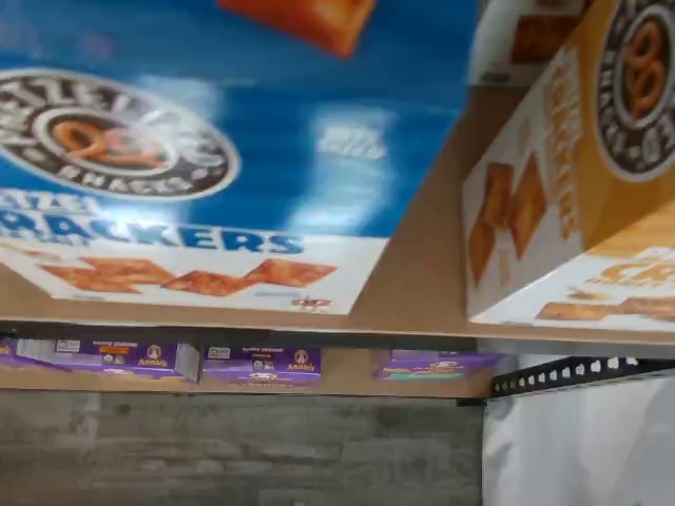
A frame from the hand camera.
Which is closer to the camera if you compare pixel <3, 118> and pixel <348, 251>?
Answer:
Pixel <3, 118> is in front.
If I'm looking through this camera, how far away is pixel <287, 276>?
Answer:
0.235 metres.
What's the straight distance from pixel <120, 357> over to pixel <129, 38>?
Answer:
Straight line: 0.685 metres.
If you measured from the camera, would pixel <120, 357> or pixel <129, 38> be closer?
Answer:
It's pixel <129, 38>.
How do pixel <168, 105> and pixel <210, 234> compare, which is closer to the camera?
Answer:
Pretty sure it's pixel <168, 105>.
